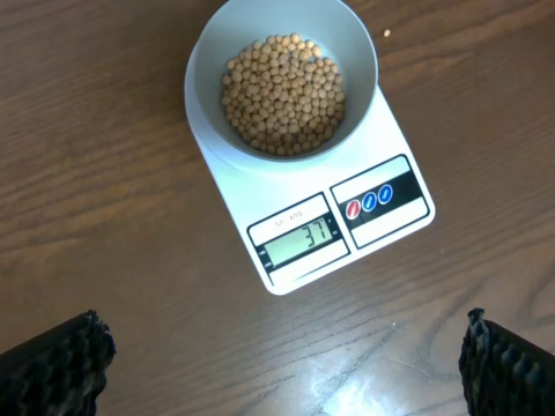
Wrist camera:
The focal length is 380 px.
To be in line with the scale at [315, 199], the fingertips should slide 2 cm to the right.
Along where the gripper points, the separation between its tips and the scale at [315, 199] is 20 cm.
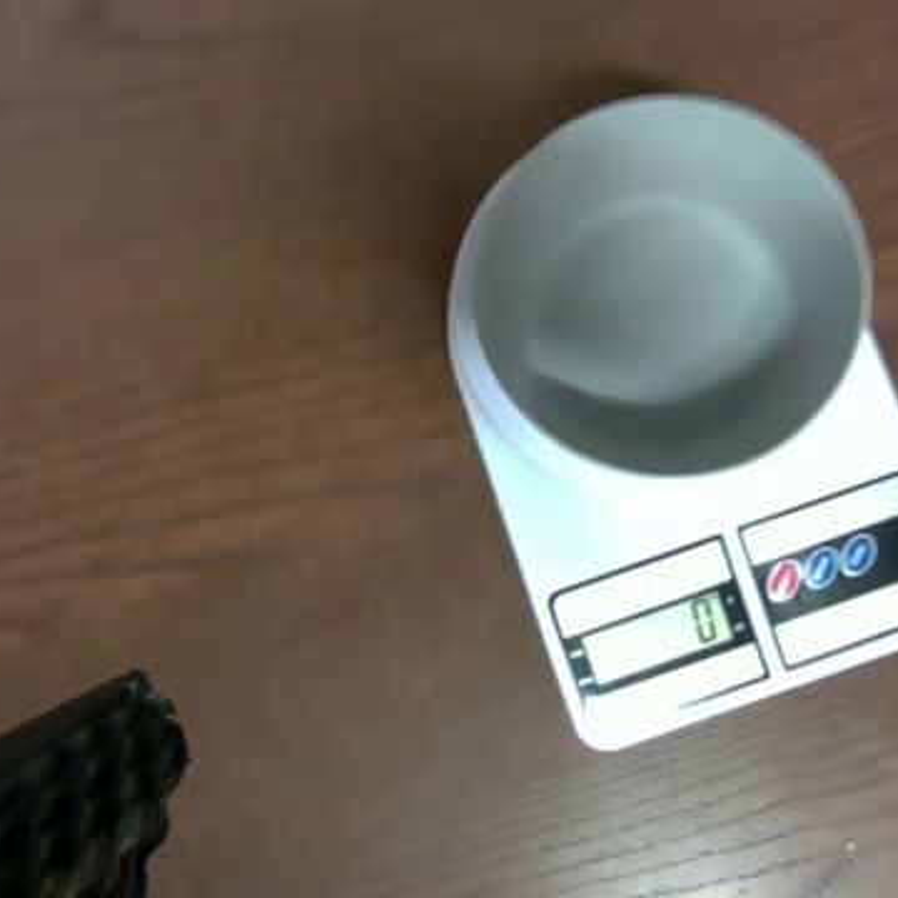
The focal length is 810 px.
To be in line with the pale bowl at [664, 295], the fingertips should slide 4 cm to the right.
Along where the gripper points, the separation between its tips and the pale bowl at [664, 295] is 21 cm.
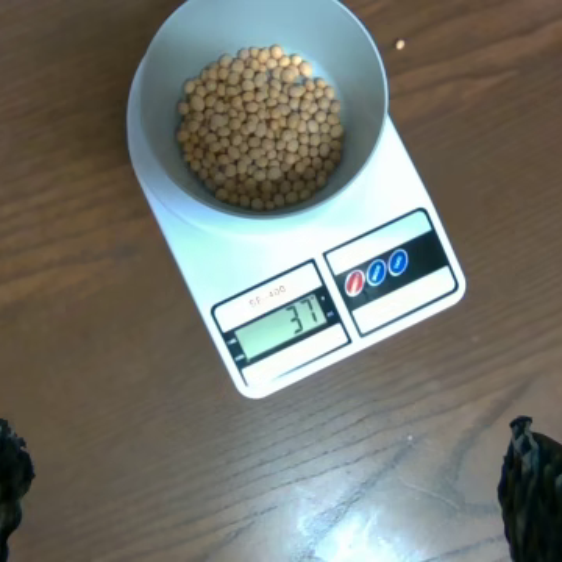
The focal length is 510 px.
To be in line with the bowl at [158, 78], the fingertips should slide 6 cm to the left.
Along where the gripper points, the separation between its tips and the bowl at [158, 78] is 20 cm.
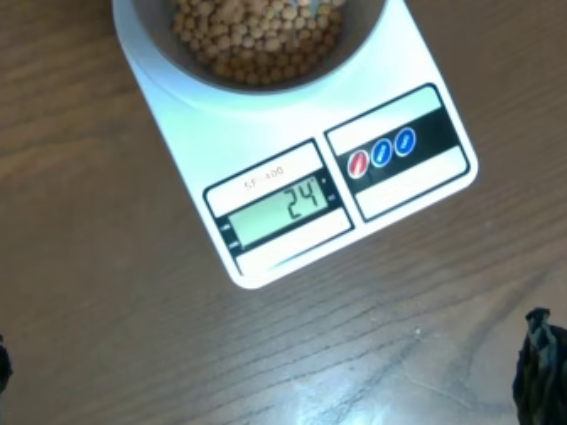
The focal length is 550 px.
To be in line with the display at [284, 203], the fingertips should slide 1 cm to the right.
Along where the gripper points, the separation between its tips and the display at [284, 203] is 19 cm.
